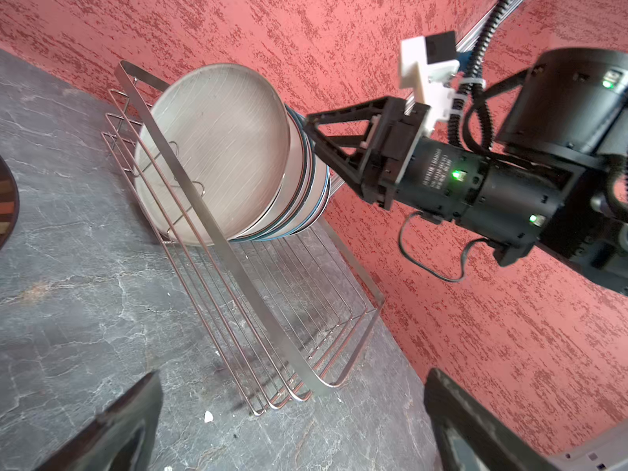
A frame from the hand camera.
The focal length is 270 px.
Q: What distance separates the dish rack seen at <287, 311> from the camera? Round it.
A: 43 cm
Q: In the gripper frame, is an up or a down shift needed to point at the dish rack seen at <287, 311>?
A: down
